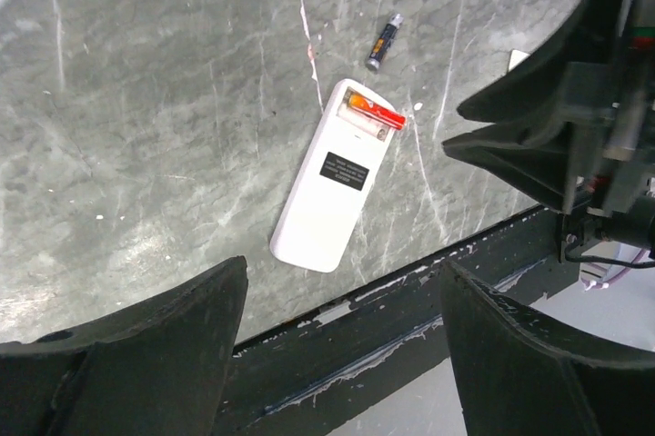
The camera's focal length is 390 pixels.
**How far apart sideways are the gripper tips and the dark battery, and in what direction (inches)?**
0.9 to the right

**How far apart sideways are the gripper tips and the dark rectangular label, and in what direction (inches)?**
0.3 to the left

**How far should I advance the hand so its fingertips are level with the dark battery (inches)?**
7.5

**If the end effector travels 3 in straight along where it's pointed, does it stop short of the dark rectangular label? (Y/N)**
Y

